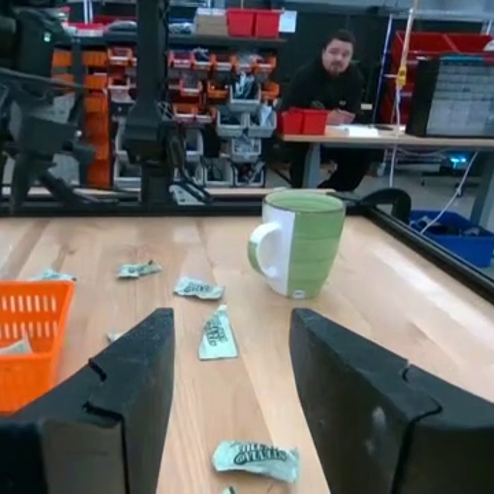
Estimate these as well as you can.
the cup at x=297, y=238 aperture needed: 3.6 inches
the cup at x=297, y=238 camera distance: 17.8 inches
